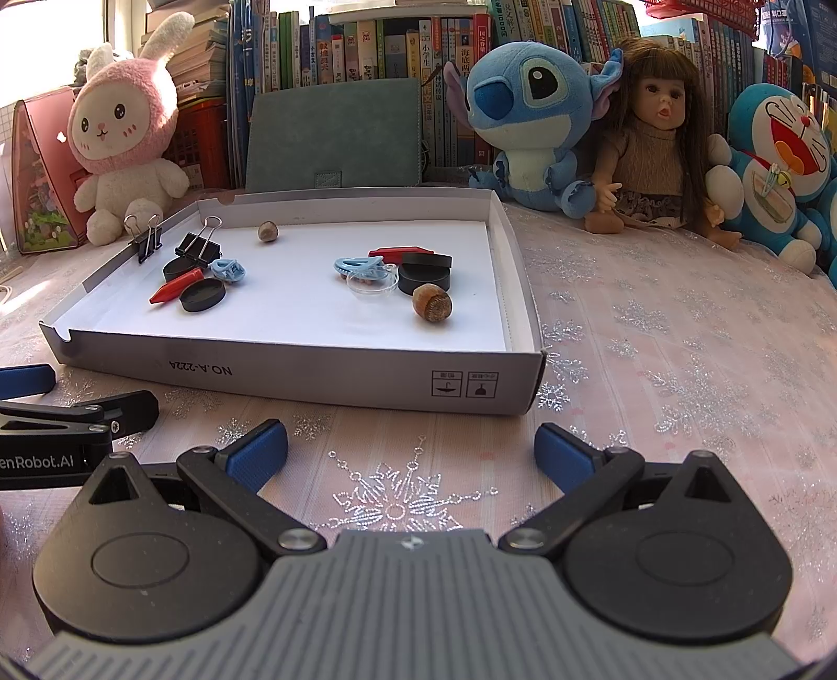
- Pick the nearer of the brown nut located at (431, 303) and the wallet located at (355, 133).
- the brown nut
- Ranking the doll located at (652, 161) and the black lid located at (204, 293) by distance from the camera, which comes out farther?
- the doll
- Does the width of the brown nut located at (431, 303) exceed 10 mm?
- yes
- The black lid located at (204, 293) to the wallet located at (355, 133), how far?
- 27.3 cm
